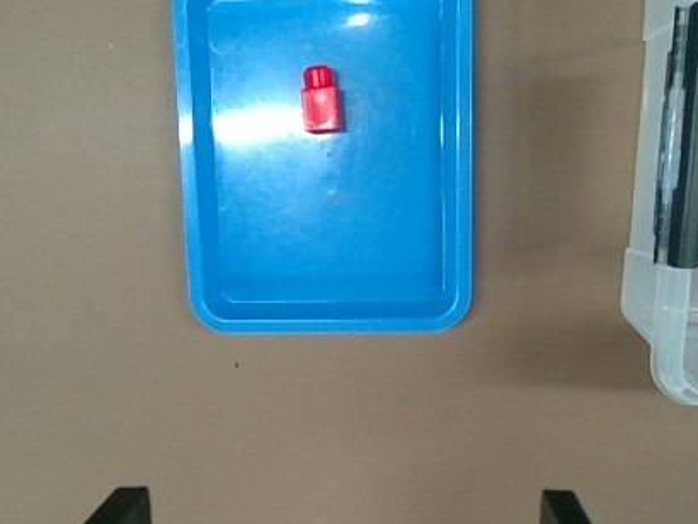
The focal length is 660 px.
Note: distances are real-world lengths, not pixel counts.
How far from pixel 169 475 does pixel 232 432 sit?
8.3 cm

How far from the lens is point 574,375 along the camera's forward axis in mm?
636

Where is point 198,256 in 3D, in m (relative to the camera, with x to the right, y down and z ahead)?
(-0.140, -0.005, 0.625)

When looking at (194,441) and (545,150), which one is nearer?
(545,150)

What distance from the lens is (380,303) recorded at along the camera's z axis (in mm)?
637

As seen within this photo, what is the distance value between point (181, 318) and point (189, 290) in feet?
0.146

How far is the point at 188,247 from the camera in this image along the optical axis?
0.627 m

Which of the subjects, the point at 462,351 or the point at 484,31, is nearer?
the point at 484,31

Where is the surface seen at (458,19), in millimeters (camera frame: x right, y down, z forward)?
(96, -211, 574)

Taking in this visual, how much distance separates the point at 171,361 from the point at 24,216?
0.652 ft

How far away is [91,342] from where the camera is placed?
26.43 inches

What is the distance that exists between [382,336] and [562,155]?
243 mm

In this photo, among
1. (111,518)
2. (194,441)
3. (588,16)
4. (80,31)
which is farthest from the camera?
(194,441)

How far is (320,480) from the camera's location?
2.207 feet

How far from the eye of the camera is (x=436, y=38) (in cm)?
60.3

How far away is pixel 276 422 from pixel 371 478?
0.371 feet

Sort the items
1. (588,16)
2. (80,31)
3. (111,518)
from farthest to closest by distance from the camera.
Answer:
(80,31) > (588,16) > (111,518)

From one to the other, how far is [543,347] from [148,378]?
395mm

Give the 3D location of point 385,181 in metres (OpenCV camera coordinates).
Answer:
(0.035, -0.076, 0.625)

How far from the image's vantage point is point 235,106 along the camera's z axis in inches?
24.68

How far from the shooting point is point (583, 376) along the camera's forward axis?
0.636m

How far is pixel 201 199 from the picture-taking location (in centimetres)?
62.5

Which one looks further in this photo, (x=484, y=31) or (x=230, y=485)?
(x=230, y=485)
